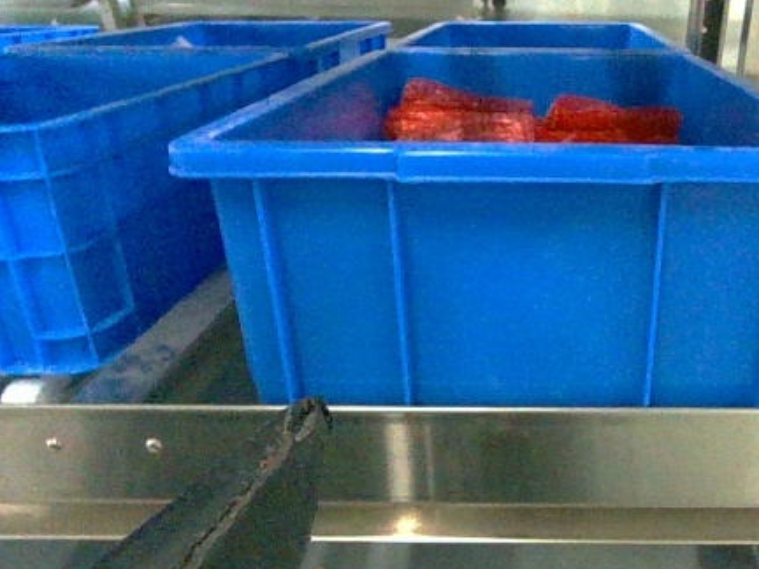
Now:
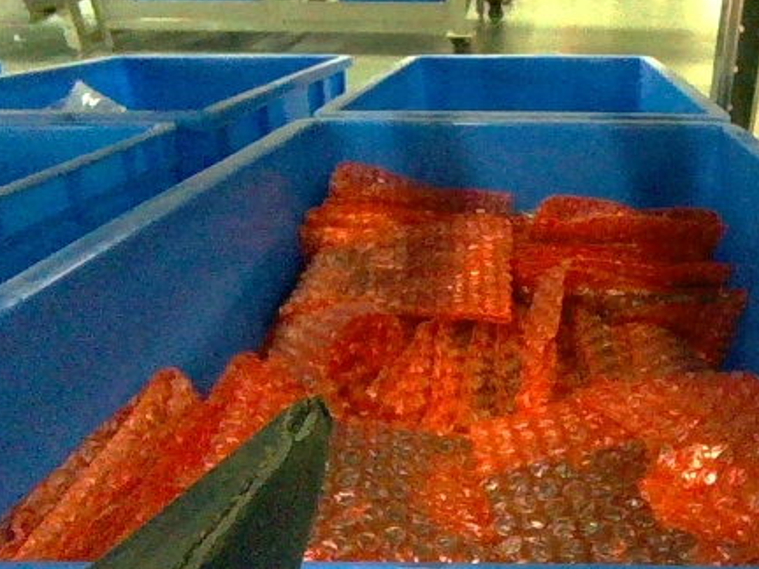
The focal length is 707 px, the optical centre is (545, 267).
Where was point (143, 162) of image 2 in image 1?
[272, 75]
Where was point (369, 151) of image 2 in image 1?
[429, 73]
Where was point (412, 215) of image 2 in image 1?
[463, 113]
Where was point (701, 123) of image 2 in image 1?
[668, 53]
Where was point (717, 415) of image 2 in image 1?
hidden
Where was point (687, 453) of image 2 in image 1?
hidden
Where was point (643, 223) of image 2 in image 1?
[625, 115]
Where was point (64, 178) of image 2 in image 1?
[236, 75]
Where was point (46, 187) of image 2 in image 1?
[228, 79]
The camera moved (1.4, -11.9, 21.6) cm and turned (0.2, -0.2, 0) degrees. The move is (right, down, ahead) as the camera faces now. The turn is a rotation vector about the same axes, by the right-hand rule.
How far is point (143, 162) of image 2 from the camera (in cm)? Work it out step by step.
Match in image 1: (272, 75)
Lens distortion: small
Without the rotation = (272, 75) rotated by (-0.2, 0.2, 0) degrees = (275, 78)
Disparity in x = 275 − 143 = 132 px
Pixels from centre = 275 − 545 = -270 px
Depth = (focal length × move right − pixels from centre × move ahead) ÷ disparity = (707 × 1.4 − (-270) × 21.6) ÷ 132 = (989.8 − (-5832)) ÷ 132 = 6821.8 ÷ 132 = 51.7 cm
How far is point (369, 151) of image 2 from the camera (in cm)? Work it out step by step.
Match in image 1: (429, 73)
Lens distortion: small
Without the rotation = (429, 73) rotated by (-0.2, 0.2, 0) degrees = (432, 76)
Disparity in y = 76 − 151 = -75 px
Pixels from centre = 76 − 267 = -191 px
Depth = (focal length × move down − pixels from centre × move ahead) ÷ disparity = (707 × (-11.9) − (-191) × 21.6) ÷ (-75) = (-8413.3 − (-4125.6)) ÷ (-75) = -4287.7 ÷ (-75) = 57.2 cm
